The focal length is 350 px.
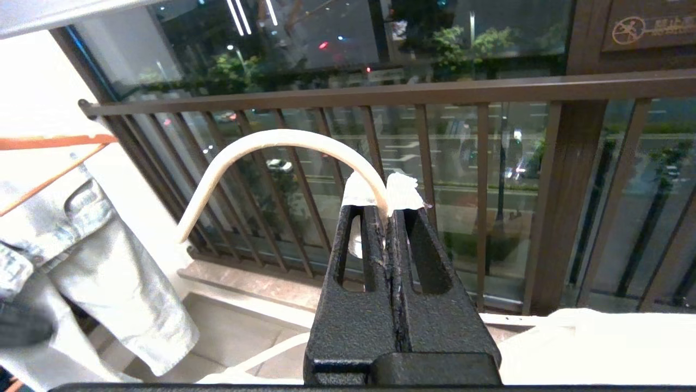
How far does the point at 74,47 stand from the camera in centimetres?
110.8

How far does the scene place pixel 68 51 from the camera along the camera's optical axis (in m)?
1.11

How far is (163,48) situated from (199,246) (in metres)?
1.05

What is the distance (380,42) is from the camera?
27.95 inches

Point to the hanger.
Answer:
(272,144)

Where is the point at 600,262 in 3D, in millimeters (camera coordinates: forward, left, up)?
(838, -595, -160)

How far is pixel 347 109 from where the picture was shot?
0.82 metres

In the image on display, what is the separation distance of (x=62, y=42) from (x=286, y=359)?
141.0cm

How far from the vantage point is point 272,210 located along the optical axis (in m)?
1.35

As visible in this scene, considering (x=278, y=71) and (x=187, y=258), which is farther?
(x=187, y=258)

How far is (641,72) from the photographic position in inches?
21.32

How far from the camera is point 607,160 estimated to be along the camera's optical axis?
67.4 centimetres

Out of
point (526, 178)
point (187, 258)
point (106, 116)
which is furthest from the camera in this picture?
point (187, 258)

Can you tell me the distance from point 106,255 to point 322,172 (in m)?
0.66

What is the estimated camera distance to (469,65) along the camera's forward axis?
664 millimetres

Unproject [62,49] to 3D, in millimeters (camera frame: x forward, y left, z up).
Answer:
(1112, 916, 462)

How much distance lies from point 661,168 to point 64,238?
1.31m

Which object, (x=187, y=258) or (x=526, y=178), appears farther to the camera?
(x=187, y=258)
